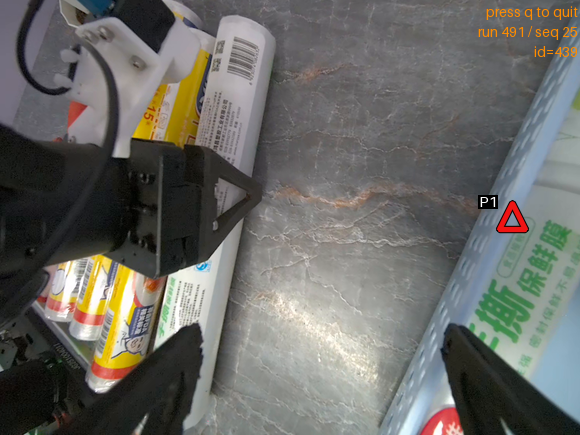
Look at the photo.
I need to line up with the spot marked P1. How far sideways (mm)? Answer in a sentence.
I'd say 78 mm right.
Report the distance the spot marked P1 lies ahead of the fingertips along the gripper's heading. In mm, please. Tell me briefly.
Around 30 mm forward.
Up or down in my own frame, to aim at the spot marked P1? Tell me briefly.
In the picture, up.
